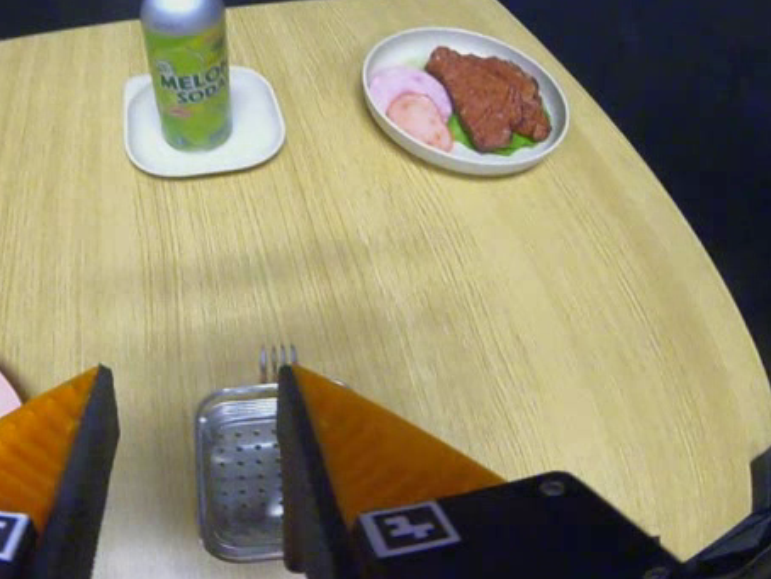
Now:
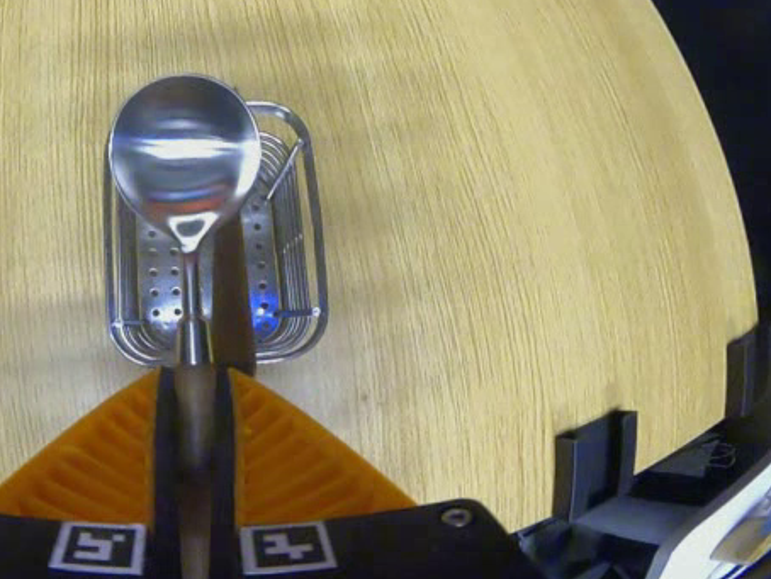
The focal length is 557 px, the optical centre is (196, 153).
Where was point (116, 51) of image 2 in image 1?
[184, 313]
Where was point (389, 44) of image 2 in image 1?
[426, 292]
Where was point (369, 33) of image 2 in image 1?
[408, 283]
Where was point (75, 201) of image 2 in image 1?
[154, 445]
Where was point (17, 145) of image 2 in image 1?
hidden
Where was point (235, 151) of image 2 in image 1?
hidden
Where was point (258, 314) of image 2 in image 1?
hidden
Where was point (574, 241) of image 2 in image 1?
[597, 437]
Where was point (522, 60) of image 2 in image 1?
[545, 286]
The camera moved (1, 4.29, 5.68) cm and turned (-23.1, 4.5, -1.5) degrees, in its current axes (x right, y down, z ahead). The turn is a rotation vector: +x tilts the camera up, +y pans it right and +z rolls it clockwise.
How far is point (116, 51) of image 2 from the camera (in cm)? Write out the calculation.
In image 1: (184, 313)
Lens distortion: too large to triangulate
Depth ≈ 33.9 cm
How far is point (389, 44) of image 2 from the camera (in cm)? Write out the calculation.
In image 1: (426, 292)
Lens distortion: too large to triangulate
Depth ≈ 33.3 cm
